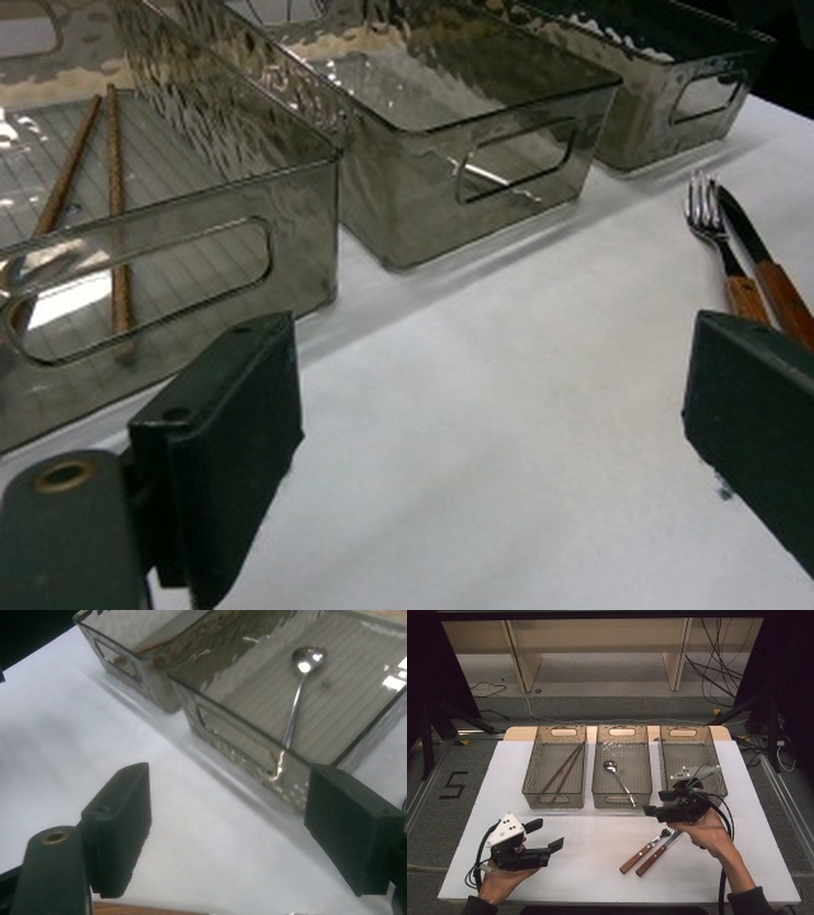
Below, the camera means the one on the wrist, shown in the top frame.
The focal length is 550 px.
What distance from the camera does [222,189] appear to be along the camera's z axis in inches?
7.26

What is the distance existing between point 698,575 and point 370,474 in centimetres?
11.6

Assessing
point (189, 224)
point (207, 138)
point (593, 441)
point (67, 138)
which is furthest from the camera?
point (67, 138)

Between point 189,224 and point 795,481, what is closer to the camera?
point 795,481

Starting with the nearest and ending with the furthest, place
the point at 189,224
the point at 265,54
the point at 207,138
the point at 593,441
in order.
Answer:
the point at 189,224 < the point at 593,441 < the point at 265,54 < the point at 207,138

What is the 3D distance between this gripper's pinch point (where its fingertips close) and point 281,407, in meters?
0.045

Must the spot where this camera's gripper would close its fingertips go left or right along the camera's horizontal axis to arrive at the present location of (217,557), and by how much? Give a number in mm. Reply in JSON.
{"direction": "left", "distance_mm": 42}

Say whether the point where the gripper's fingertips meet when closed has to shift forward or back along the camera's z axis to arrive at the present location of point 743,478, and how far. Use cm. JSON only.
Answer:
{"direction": "back", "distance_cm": 3.2}

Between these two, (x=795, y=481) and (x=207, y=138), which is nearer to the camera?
(x=795, y=481)

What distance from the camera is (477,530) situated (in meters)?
0.185

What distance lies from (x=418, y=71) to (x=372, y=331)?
0.269 meters

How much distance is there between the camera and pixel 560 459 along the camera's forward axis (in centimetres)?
20.6

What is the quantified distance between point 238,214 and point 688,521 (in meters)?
0.193

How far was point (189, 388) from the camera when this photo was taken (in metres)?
0.076

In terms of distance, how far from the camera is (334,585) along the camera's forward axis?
0.170 metres

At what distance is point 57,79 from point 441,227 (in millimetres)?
280

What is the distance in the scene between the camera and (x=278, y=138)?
248mm

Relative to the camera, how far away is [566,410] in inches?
8.79

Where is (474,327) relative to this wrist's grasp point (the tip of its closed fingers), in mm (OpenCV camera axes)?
(13, 2, 144)

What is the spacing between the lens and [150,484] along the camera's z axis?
6.9 cm

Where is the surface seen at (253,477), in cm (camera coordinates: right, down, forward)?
(-2.2, 2.5, 8.1)

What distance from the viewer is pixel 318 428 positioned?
21.1 centimetres

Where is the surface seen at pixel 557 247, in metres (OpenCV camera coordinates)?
(0.085, -0.032, 0.305)

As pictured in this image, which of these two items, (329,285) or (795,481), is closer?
(795,481)

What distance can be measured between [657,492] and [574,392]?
51mm

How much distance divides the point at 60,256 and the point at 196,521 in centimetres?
12.7

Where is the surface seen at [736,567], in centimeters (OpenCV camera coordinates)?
(11.3, 9.0, 17.9)
